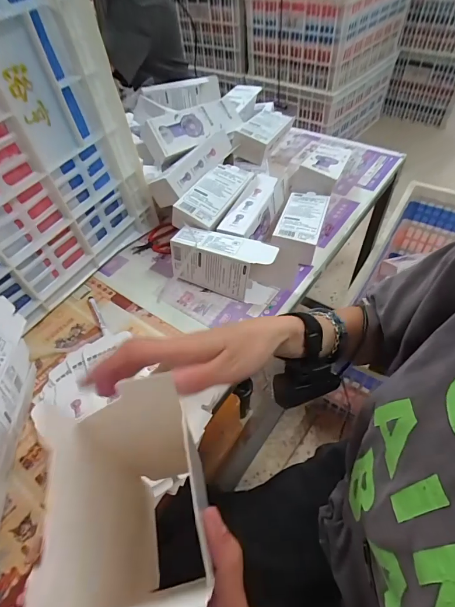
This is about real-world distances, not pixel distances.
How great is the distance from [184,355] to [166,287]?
1.254 ft

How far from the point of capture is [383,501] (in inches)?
10.98

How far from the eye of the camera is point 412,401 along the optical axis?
268mm

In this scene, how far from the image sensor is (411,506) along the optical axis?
247 millimetres

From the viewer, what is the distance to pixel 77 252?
60.9 cm

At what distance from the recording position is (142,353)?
25.6 centimetres

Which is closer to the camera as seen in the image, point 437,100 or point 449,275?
point 449,275

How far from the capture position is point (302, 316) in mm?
339

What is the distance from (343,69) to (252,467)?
6.314 ft

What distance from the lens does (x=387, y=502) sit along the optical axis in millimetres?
273

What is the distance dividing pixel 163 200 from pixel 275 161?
359 mm

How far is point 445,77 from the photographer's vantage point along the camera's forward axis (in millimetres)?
2030

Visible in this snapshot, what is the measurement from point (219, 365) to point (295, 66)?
2.092 metres

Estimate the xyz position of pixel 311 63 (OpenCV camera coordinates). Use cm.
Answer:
(43.0, -122.2, 171.7)

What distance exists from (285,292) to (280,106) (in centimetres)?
184.2

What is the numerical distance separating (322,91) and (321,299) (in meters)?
1.164

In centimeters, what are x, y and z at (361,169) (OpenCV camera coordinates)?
(32.1, -32.1, 80.7)

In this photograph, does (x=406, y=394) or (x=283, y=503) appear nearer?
(x=406, y=394)

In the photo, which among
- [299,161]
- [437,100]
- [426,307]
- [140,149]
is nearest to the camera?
[426,307]

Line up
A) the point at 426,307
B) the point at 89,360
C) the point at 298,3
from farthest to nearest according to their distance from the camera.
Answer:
the point at 298,3 > the point at 89,360 > the point at 426,307

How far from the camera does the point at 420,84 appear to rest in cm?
210.9

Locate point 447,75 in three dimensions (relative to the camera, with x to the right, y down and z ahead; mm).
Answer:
(1315, -1364, 2015)

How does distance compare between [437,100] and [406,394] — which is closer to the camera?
[406,394]
